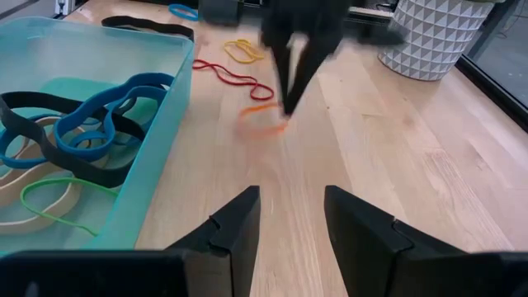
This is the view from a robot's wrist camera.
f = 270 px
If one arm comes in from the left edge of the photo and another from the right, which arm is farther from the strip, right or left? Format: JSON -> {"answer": "right"}
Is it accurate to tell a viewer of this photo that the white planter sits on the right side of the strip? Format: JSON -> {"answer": "yes"}
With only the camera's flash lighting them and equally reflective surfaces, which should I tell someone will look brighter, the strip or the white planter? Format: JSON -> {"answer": "the strip"}
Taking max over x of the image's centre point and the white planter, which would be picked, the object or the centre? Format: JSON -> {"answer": "the object"}
